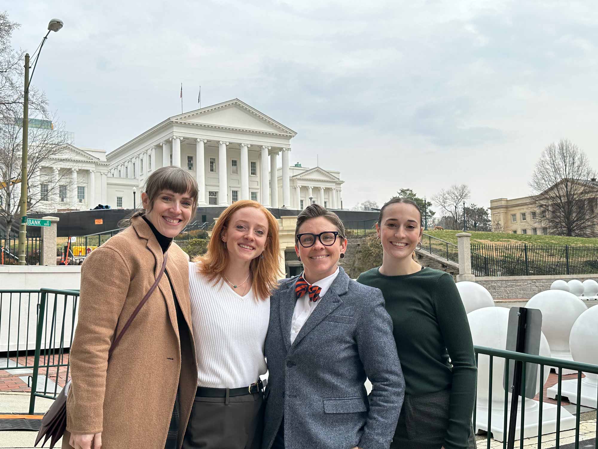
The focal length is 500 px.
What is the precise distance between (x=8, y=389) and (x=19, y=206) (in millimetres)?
24618

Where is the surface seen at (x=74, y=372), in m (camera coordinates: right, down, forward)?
(-1.09, 0.72, 2.45)

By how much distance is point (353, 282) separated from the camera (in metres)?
2.86

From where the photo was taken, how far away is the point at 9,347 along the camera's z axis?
10703 mm

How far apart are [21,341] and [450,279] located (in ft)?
40.8

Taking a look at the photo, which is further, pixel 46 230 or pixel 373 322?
pixel 46 230

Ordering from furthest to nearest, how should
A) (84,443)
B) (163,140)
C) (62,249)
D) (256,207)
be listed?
(163,140)
(62,249)
(256,207)
(84,443)

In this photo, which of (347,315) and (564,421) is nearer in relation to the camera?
(347,315)

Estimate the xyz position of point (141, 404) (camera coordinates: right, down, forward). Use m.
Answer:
(-0.82, 0.94, 2.61)

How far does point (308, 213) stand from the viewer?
2.92 meters

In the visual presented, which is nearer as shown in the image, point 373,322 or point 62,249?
point 373,322

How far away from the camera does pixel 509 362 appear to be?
22.1ft

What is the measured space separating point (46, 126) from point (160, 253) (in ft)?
108

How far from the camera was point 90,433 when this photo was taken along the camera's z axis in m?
2.45

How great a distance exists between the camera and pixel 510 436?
12.0 feet

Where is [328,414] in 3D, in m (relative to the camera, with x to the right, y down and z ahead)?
(0.15, 0.99, 2.61)

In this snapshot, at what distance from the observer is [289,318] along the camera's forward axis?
9.24ft

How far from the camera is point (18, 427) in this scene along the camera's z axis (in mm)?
5512

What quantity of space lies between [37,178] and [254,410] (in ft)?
169

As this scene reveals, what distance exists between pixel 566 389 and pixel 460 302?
7972mm

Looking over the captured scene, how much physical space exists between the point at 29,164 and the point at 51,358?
912 inches

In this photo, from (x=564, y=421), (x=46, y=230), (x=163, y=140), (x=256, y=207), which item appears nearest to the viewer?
(x=256, y=207)

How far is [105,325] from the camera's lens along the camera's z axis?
2508 millimetres
